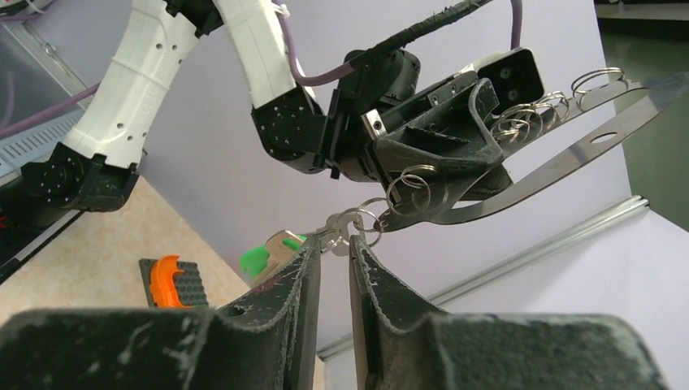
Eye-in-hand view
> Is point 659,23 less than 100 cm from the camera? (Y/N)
N
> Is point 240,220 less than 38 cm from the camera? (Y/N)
N
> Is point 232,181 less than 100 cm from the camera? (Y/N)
Y
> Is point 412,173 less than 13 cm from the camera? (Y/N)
N
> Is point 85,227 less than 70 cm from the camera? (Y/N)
Y
